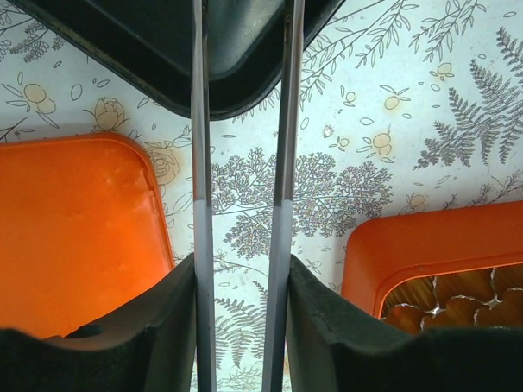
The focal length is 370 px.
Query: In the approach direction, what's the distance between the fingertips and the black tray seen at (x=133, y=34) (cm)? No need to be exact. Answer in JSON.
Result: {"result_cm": 10}
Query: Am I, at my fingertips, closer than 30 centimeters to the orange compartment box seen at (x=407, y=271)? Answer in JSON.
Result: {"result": true}
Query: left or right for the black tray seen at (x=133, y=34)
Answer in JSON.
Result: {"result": "left"}
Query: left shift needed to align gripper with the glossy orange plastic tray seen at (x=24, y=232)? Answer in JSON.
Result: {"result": true}
